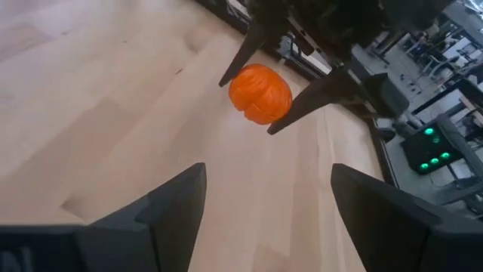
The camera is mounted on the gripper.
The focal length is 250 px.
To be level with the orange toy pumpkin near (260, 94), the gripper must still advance 9 cm.
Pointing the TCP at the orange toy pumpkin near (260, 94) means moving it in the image up.
